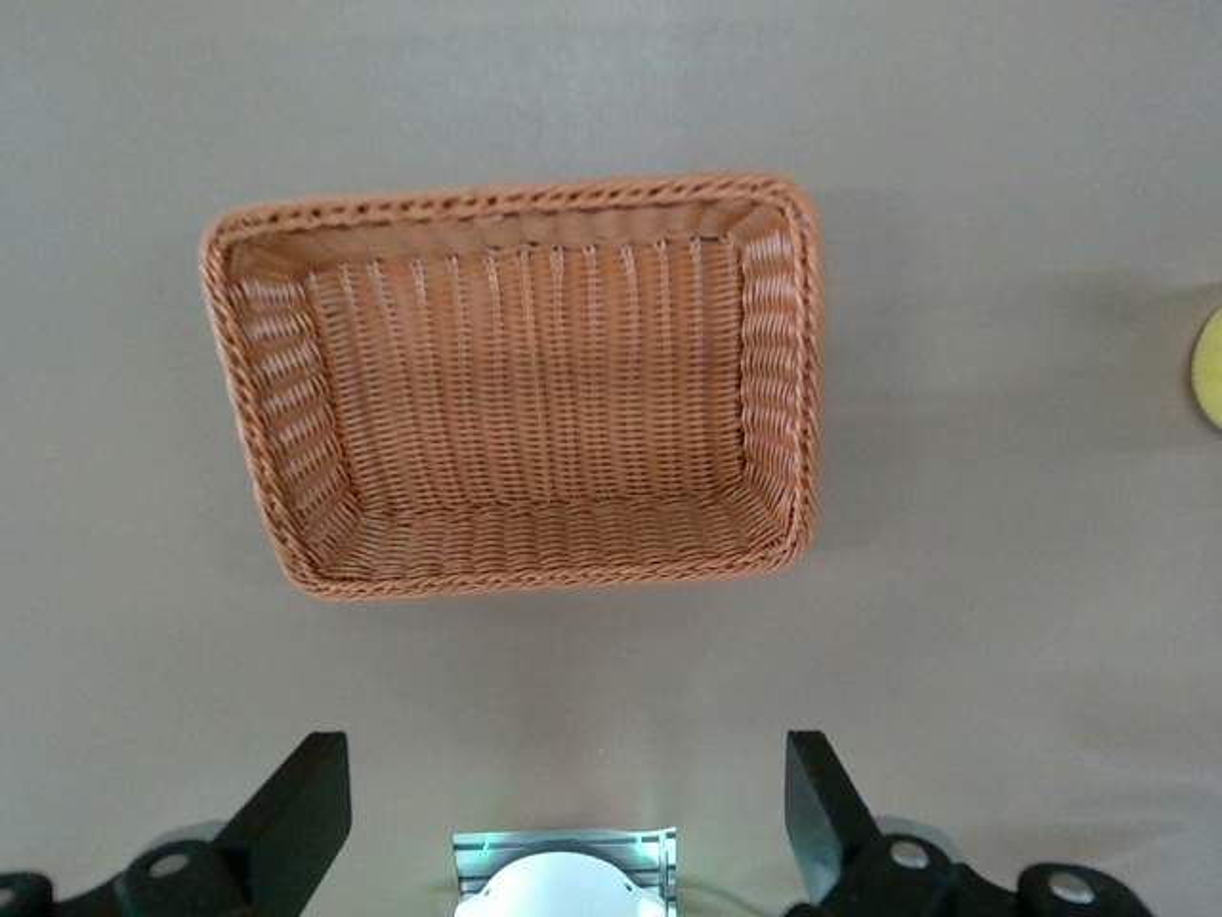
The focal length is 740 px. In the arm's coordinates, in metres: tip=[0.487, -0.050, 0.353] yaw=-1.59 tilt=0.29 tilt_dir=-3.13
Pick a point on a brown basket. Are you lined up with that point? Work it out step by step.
Brown basket: pixel (506, 386)
Spot straight below the gripper: (593, 364)
Error right in the picture ≈ -0.059 m
Error up in the picture ≈ -0.014 m
Picture right, in the arm's axes = (cos(yaw), sin(yaw)) = (cos(-1.59), sin(-1.59)) = (-0.019, -1.000)
Picture up, in the arm's axes = (-sin(yaw), cos(yaw)) = (1.000, -0.019)
Move = error right · picture right + error up · picture up = -0.059 · (-0.019, -1.000) + (-0.014) · (1.000, -0.019) = (-0.013, 0.059) m
New position = tip + move = (0.487, -0.050) + (-0.013, 0.059) = (0.474, 0.009) m
Length of the move = √((-0.013)² + 0.059²) = 0.060 m
Lined up (within 0.02 m)? 0.060 ≥ 0.02, so no
